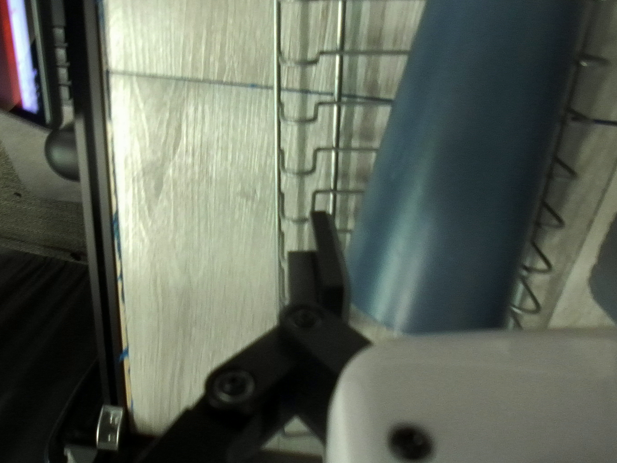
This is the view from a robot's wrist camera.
### Between the cup @ (462, 154) and the rack @ (278, 128), which is at greater depth?
The rack.

### is the spot at pixel (219, 83) nearer to camera compared to the spot at pixel (417, 427)
(Y/N)
N.

### closer to camera: the spot at pixel (84, 371) or the spot at pixel (19, 221)?
The spot at pixel (84, 371).

